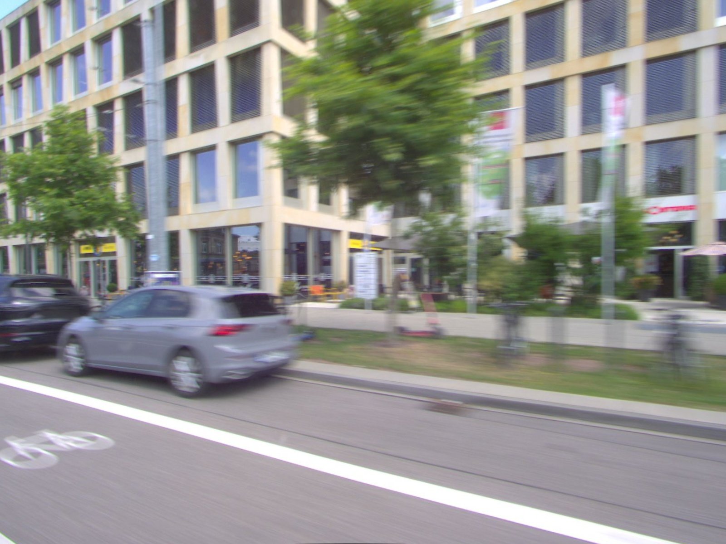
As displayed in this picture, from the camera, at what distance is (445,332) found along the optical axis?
10.9 meters

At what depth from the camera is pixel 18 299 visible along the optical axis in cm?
816

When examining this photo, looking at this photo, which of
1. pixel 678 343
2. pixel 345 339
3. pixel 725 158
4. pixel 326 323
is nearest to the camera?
pixel 678 343

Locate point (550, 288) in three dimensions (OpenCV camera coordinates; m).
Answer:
(7.08, 0.61, 17.09)

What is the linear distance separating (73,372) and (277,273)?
40.6 ft

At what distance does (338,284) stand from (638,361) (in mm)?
16389

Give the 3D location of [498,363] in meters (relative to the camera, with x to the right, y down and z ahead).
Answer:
(2.39, 1.57, 7.93)

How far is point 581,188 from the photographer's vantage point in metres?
23.2

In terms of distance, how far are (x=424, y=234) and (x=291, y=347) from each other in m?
11.5

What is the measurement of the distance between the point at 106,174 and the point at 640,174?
2307 cm

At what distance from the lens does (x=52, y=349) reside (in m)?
9.76

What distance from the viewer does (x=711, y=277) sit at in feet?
65.3

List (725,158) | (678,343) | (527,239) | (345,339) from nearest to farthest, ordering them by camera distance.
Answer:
(678,343)
(345,339)
(527,239)
(725,158)

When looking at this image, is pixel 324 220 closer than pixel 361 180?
No

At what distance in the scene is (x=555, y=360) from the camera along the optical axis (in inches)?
295

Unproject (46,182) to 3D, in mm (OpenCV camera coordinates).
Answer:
(-11081, -3011, 15281)

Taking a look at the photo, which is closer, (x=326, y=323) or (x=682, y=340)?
(x=682, y=340)

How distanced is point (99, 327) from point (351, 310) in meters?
10.1

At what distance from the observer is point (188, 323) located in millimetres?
5828

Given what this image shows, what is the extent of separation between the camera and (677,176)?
1005 inches

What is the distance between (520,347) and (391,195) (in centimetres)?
379

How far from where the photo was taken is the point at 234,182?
67.8 feet

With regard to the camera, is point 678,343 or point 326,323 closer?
point 678,343
